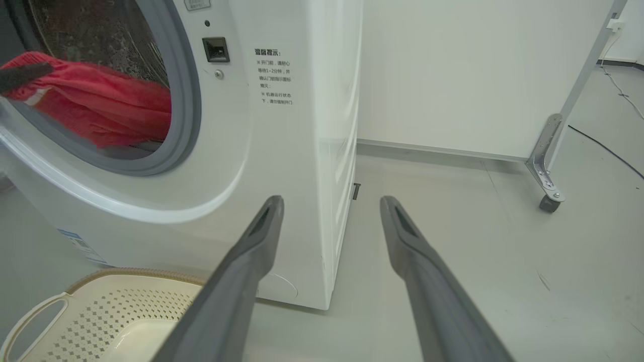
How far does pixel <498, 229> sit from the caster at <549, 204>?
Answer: 17.6 centimetres
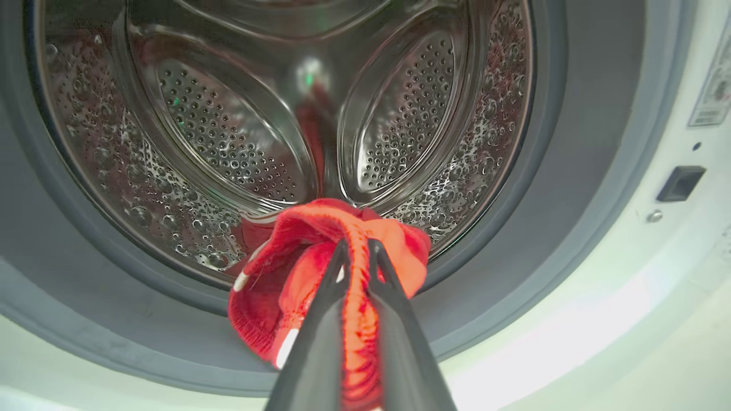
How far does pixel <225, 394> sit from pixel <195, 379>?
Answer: 2.2 centimetres
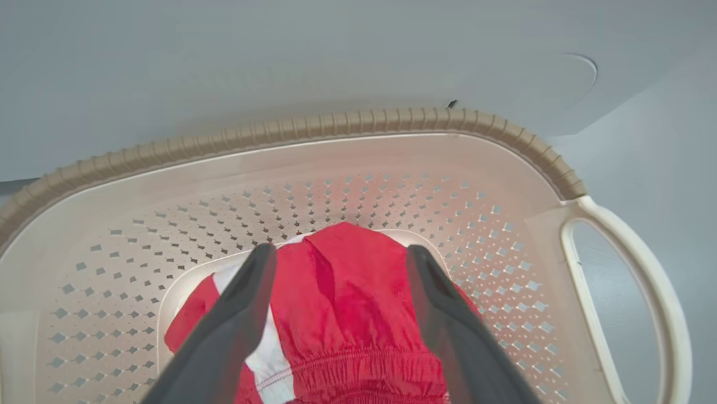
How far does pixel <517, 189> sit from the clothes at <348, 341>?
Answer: 11.1 centimetres
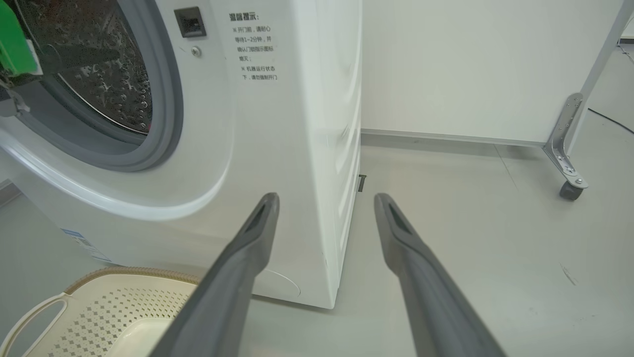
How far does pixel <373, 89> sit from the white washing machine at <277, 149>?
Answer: 59.1 centimetres
